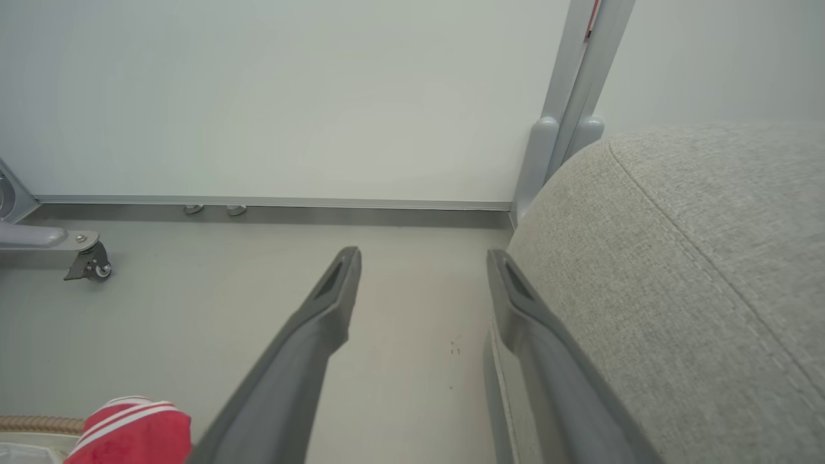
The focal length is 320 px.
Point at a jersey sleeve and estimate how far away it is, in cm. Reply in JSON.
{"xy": [129, 426], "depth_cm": 20.3}
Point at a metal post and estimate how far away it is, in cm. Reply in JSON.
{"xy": [573, 97], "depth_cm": 45.6}
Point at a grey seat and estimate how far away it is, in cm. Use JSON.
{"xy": [696, 270], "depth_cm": 13.5}
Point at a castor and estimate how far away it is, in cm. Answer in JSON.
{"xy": [89, 268], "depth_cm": 49.4}
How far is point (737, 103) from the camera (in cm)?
44.8
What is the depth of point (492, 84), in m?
0.442
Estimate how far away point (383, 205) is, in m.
0.584
